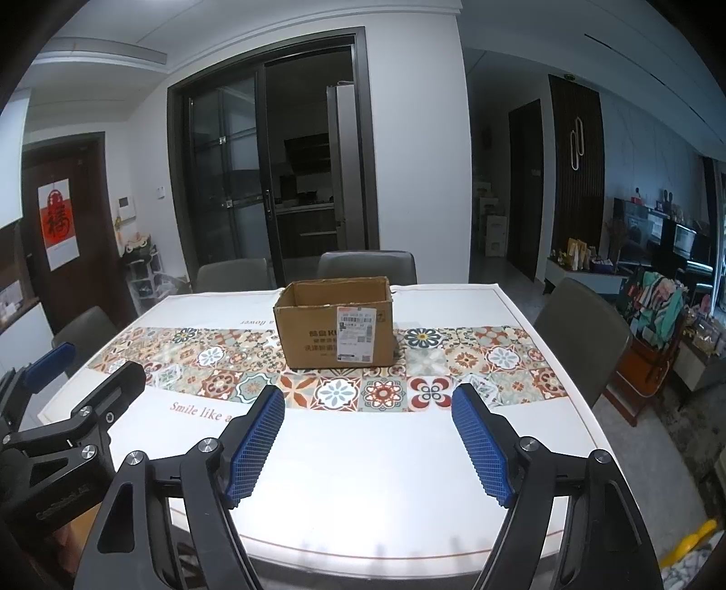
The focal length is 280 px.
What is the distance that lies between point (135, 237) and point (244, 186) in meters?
1.146

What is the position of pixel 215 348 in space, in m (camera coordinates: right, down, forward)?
(-0.411, 0.097, 0.675)

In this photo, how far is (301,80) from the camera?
2341 mm

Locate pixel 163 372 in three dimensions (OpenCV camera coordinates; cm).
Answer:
(-53.1, 15.5, 57.7)

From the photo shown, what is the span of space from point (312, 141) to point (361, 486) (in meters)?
3.841

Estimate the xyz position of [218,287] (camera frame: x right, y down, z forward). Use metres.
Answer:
(-0.626, -0.104, 1.058)

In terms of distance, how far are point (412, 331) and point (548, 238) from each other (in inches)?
96.20

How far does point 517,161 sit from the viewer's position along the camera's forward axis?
109.66 inches

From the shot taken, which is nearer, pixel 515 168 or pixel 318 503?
pixel 318 503

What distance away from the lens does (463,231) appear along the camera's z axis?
63.70 inches

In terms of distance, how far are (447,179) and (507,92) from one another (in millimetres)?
2438

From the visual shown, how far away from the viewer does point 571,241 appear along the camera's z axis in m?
2.009

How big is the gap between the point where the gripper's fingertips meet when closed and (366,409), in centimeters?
37.1

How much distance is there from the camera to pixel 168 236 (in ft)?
5.819

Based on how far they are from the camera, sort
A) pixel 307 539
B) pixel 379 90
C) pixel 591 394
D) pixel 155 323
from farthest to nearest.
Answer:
1. pixel 379 90
2. pixel 155 323
3. pixel 591 394
4. pixel 307 539

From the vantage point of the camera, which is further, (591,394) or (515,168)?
(515,168)

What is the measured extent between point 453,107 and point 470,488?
1764 millimetres

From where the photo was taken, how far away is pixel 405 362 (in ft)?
1.929

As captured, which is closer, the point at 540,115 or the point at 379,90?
the point at 379,90

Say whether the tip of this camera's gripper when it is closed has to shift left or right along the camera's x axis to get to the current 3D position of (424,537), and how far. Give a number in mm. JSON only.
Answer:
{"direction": "right", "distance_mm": 69}

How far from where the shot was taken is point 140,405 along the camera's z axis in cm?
46.4

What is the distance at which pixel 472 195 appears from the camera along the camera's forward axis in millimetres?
1507

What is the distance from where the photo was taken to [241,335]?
0.730 m

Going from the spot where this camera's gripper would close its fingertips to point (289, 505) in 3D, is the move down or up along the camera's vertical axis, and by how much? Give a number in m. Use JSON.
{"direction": "down", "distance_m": 0.230}

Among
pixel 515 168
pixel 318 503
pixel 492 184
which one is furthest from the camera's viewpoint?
pixel 492 184

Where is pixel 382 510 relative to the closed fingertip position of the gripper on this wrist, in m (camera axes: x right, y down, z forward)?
(0.019, 0.224, 0.173)

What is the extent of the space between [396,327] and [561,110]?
2.711 meters
